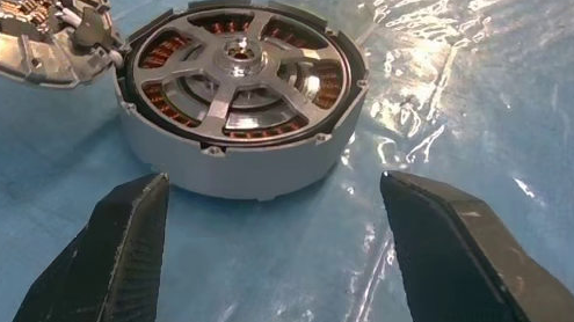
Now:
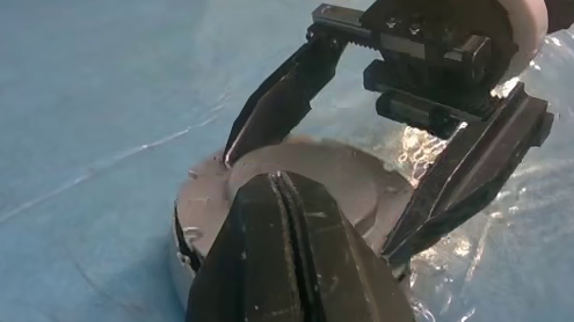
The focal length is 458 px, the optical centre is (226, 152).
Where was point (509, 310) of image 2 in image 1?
[477, 124]
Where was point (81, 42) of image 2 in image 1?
out of view
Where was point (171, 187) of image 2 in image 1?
hidden
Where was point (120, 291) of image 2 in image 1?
[75, 160]
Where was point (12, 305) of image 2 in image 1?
out of view
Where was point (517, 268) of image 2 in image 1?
[484, 87]
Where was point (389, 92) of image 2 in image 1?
out of view
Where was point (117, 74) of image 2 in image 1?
out of view
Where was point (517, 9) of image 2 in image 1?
out of view
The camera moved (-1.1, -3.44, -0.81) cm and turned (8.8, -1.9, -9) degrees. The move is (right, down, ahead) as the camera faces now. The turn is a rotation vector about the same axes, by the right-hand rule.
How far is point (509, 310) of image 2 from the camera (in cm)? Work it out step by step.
Match in image 1: (477, 124)
Lens distortion: small
Corrected for the turn = (477, 124) rotated by (-8.8, 1.9, 9) degrees = (495, 236)
Shift in y = 236 - 310 = -74 px
Pixels from centre = 236 - 152 = 84 px
Depth = (focal length · move down - pixels from centre · move ahead) / shift = (458 · (-3.44) - 84 · (-0.81)) / (-74) = (-1575.52 - (-68.04)) / (-74) = -1507.48 / (-74) = 20.4 cm
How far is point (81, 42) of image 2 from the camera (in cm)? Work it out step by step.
Match in image 1: out of view, so can't triangulate
Depth ≈ 34.8 cm
